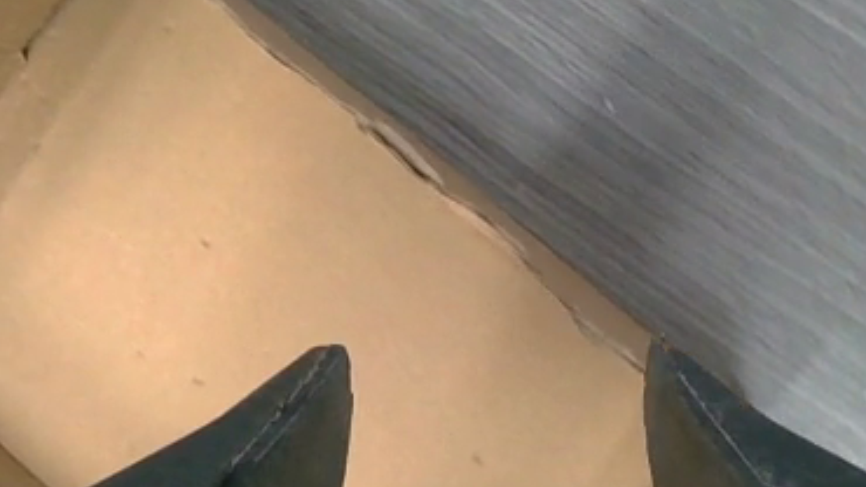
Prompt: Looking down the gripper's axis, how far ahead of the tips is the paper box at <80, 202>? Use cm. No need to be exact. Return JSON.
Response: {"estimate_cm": 13}

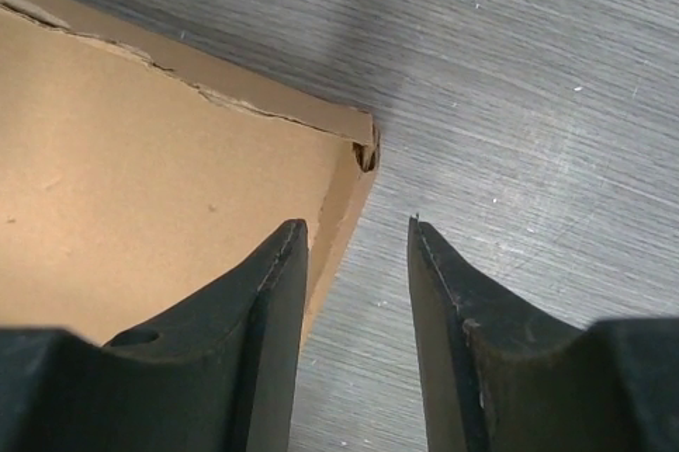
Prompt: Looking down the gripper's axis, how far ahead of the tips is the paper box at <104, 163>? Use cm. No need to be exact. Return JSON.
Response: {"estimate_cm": 8}

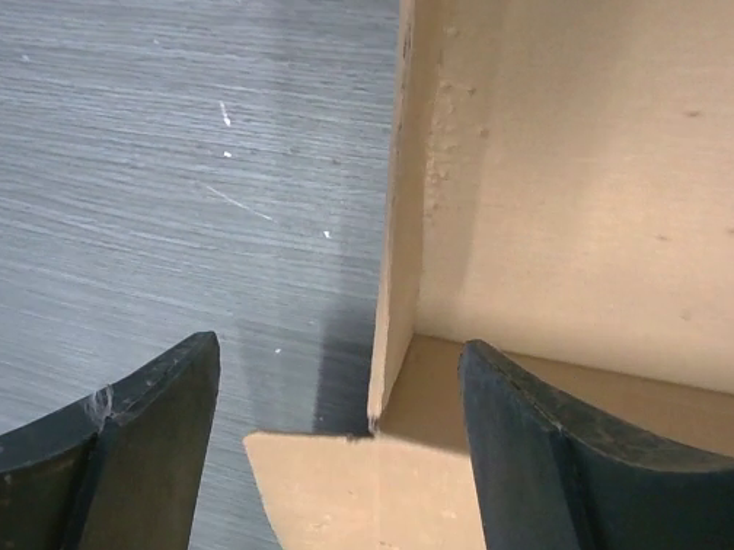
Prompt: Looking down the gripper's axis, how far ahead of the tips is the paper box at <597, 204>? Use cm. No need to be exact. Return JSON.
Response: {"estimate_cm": 7}

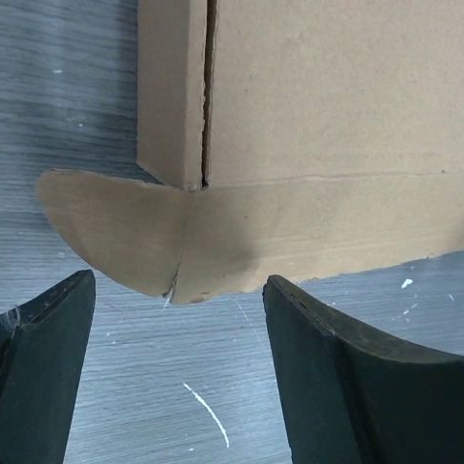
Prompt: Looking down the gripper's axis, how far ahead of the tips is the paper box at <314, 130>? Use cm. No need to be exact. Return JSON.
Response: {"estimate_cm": 3}

